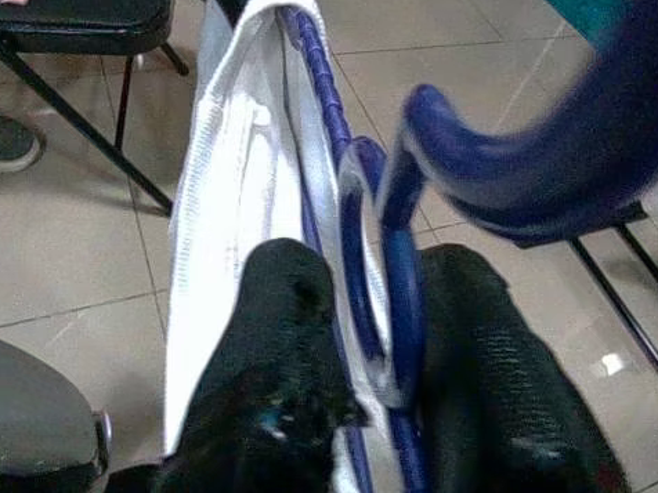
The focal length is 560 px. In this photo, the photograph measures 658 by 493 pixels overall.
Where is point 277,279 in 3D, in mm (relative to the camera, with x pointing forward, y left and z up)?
(76, 7, -5)

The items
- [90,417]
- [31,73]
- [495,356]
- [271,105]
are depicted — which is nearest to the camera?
[495,356]

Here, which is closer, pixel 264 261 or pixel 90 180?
pixel 264 261

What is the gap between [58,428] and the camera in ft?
1.398

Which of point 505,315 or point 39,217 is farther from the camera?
point 39,217

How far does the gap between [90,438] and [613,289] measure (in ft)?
3.146

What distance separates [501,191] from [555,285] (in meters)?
1.082

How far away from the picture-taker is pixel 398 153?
0.246ft

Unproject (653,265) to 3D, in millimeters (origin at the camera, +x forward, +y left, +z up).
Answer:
(1135, -658, -39)

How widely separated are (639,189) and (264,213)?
4.85 inches

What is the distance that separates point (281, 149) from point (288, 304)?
0.364ft

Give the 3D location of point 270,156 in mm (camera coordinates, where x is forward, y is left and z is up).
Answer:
(176, 19, 29)

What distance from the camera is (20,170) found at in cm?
100.1

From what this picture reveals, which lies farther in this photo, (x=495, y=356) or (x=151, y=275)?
(x=151, y=275)

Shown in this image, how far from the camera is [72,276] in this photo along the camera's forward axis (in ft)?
2.974

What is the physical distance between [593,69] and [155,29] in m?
0.810

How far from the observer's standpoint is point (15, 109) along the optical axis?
1076 mm

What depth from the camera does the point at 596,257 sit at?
3.706 feet

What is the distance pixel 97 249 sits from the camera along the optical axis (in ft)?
3.088

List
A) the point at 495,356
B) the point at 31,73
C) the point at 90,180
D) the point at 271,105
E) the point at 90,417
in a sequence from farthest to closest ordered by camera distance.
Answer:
the point at 90,180 > the point at 31,73 > the point at 90,417 > the point at 271,105 > the point at 495,356

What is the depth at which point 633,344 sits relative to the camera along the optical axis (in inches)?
40.28

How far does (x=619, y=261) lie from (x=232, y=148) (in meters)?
1.153

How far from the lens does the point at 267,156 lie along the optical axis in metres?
0.176
